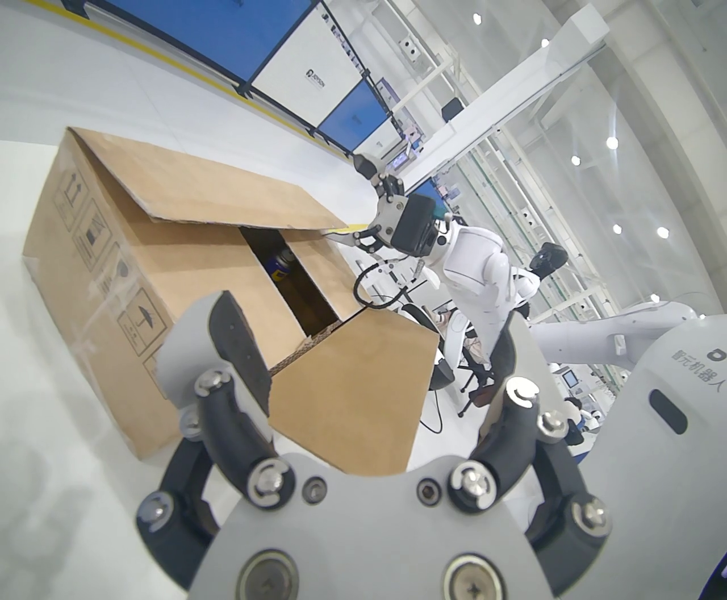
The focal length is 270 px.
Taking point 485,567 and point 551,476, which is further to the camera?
point 551,476

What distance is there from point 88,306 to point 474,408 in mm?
3344

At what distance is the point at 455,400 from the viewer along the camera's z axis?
276.2cm

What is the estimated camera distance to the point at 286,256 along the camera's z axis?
0.404m

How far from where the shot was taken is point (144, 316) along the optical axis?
0.188 m

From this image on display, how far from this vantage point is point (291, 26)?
7.295 ft

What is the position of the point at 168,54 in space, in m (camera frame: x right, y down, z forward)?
(-1.518, -1.835, 1.852)

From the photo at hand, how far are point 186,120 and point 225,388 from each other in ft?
7.385

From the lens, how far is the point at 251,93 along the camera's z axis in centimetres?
269.9

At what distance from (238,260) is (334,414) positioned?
17.3cm

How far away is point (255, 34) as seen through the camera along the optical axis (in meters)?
2.127

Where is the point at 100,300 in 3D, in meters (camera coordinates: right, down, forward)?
(-0.213, 0.000, 0.202)

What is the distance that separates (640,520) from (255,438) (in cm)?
43.4

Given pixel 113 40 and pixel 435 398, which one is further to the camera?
pixel 435 398

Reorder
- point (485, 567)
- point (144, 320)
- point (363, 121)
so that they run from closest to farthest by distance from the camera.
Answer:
point (485, 567)
point (144, 320)
point (363, 121)

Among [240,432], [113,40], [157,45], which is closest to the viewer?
[240,432]

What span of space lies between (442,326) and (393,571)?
2.629 meters

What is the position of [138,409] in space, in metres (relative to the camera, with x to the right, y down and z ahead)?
(-0.196, 0.093, 0.217)

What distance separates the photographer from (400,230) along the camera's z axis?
312mm

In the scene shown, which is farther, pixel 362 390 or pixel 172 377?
pixel 362 390

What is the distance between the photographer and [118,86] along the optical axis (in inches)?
50.64

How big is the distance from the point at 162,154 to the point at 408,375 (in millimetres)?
311

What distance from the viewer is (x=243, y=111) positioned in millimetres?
2410
